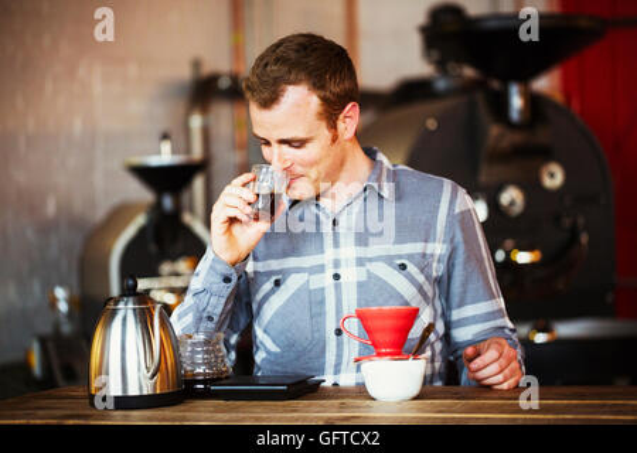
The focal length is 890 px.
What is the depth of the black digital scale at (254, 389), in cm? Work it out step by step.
Endpoints: (185, 387), (318, 387)
Real size ~ 25.7 cm
Size in the image = 318 - 185 = 133 px
Depth = focal length * real size / size in the image = 890 * 25.7 / 133 = 172.0 cm
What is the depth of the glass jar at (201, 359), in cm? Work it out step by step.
Endpoints: (203, 332), (203, 393)
Real size ~ 12.7 cm
Size in the image = 393 - 332 = 61 px
Depth = focal length * real size / size in the image = 890 * 12.7 / 61 = 185.3 cm
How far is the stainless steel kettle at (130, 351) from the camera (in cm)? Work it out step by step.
Endpoints: (134, 278), (134, 408)
Real size ~ 25.1 cm
Size in the image = 408 - 278 = 130 px
Depth = focal length * real size / size in the image = 890 * 25.1 / 130 = 171.8 cm
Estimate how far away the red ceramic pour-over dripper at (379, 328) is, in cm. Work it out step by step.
Endpoints: (339, 323), (414, 323)
Real size ~ 14.2 cm
Size in the image = 414 - 339 = 75 px
Depth = focal length * real size / size in the image = 890 * 14.2 / 75 = 168.5 cm
